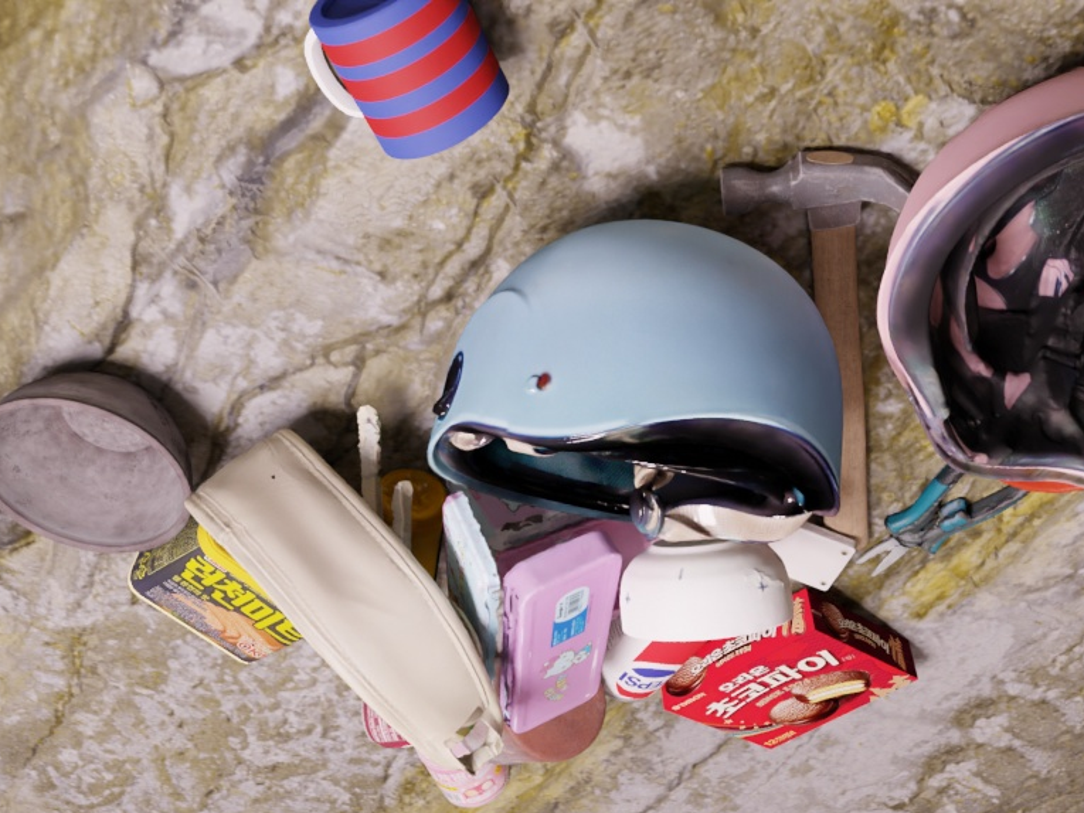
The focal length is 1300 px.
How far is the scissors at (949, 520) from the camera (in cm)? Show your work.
Edge pixels: (875, 573), (1017, 487)
Actual span parallel to the image plane ≈ 11.8 cm
Apparent span = √((1017 - 875)² + (573 - 487)²) = 166 px
Depth = focal length · actual span / apparent span = 1300 · 11.8 / 166 = 92.4 cm
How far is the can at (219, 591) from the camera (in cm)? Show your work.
Edge pixels: (156, 547), (262, 658)
Actual span parallel to the image plane ≈ 11.5 cm
Apparent span = √((262 - 156)² + (658 - 547)²) = 153 px
Depth = focal length · actual span / apparent span = 1300 · 11.5 / 153 = 97.7 cm
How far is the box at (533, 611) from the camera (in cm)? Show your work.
Edge pixels: (457, 492), (525, 732)
Actual span parallel to the image plane ≈ 16.6 cm
Apparent span = √((525 - 457)² + (732 - 492)²) = 249 px
Depth = focal length · actual span / apparent span = 1300 · 16.6 / 249 = 86.7 cm
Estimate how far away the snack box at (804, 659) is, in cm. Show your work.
Edge pixels: (682, 717), (879, 620)
Actual span parallel to the image plane ≈ 17.4 cm
Apparent span = √((879 - 682)² + (717 - 620)²) = 220 px
Depth = focal length · actual span / apparent span = 1300 · 17.4 / 220 = 102.8 cm
